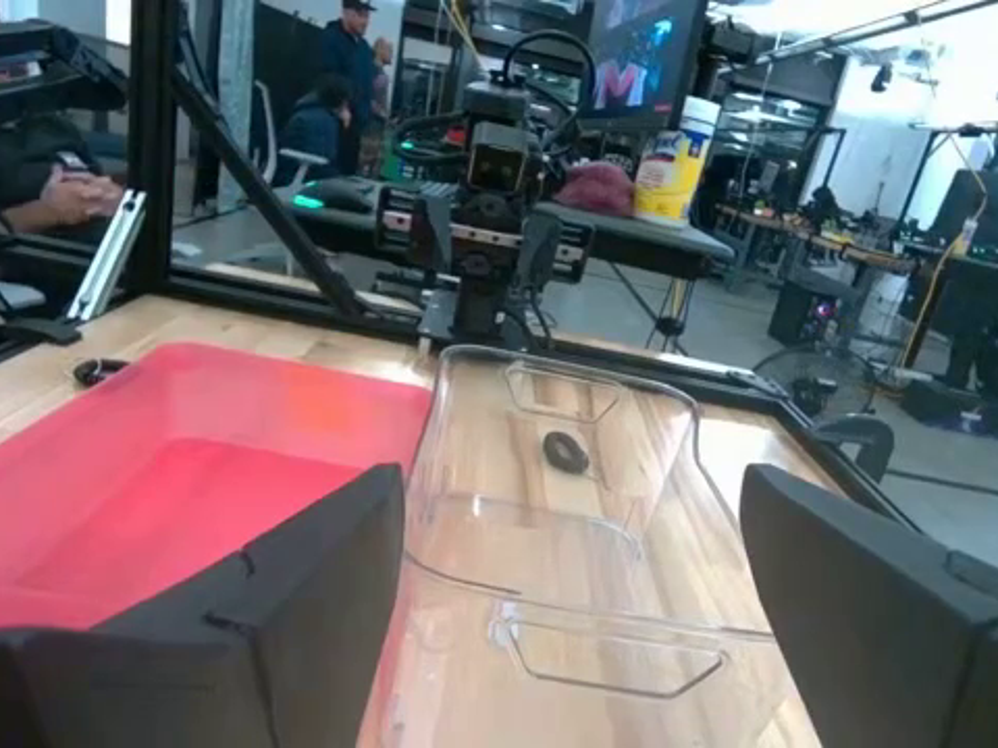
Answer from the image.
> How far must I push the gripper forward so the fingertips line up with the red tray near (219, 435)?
32.7 cm
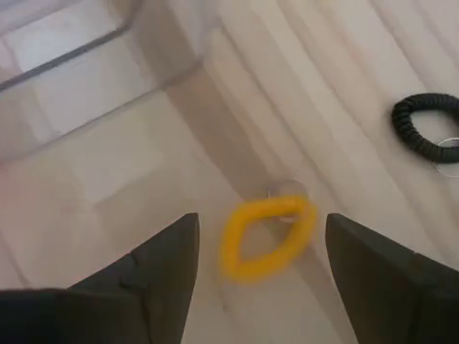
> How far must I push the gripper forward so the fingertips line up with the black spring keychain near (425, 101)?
8.8 cm
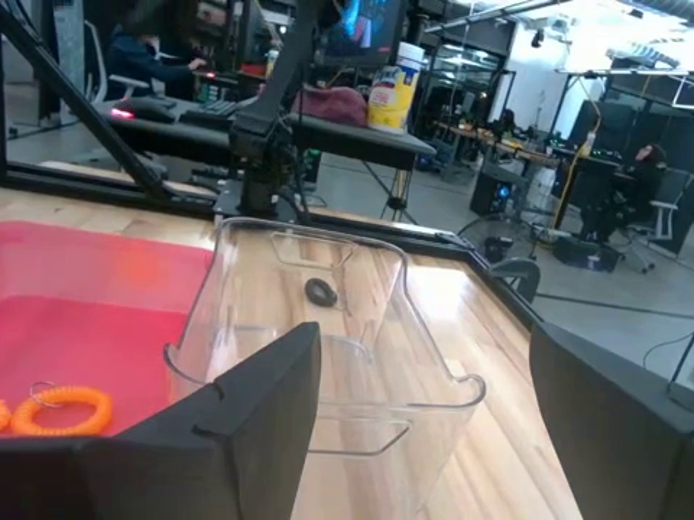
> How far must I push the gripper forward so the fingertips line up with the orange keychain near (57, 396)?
15.8 cm
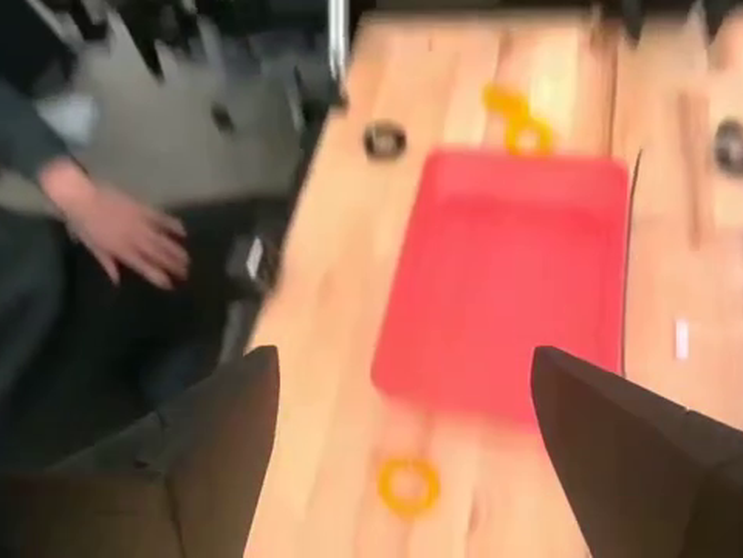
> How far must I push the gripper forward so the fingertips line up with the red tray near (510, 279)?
36.4 cm
